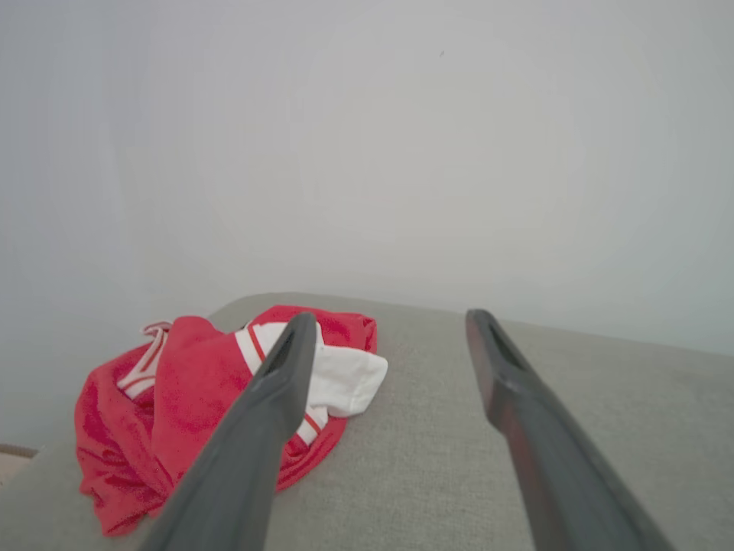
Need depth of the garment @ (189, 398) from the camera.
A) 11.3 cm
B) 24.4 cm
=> B
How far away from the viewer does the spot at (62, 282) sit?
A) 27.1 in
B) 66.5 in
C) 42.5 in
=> A
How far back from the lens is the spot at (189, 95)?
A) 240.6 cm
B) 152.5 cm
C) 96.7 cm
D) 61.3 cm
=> D
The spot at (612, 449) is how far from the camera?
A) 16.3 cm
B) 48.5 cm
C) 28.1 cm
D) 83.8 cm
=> C
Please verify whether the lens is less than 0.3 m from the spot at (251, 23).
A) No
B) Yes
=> A
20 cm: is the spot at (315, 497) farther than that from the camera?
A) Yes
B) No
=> A
